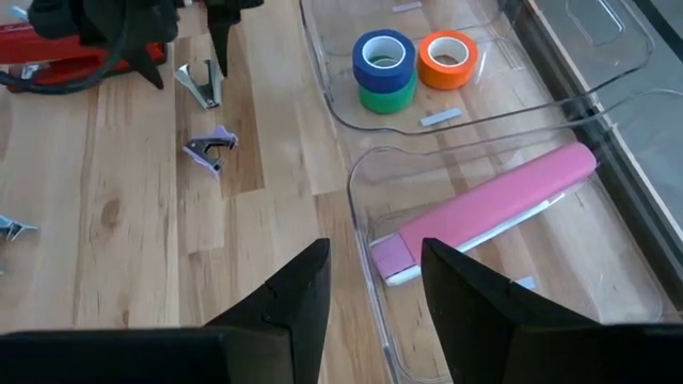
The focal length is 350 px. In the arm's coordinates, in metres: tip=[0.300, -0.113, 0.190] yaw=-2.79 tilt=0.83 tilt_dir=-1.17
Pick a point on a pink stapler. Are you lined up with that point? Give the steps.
Pink stapler: pixel (486, 208)
Spot straight below the gripper: (373, 323)
Gap right in the image ≈ 0.082 m
Gap up in the image ≈ 0.070 m
Image right, in the arm's axes = (cos(yaw), sin(yaw)) = (cos(-2.79), sin(-2.79)) = (-0.939, -0.344)
Image up, in the arm's axes = (-sin(yaw), cos(yaw)) = (0.344, -0.939)
Move = gap right * image right + gap up * image up = 0.082 * (-0.939, -0.344) + 0.070 * (0.344, -0.939) = (-0.053, -0.094) m
Goal = tip + move = (0.300, -0.113) + (-0.053, -0.094) = (0.247, -0.207) m
Length of the move = sqrt((-0.053)^2 + (-0.094)^2) = 0.108 m
Lined up (within 0.02 m)? 0.108 >= 0.02, so no
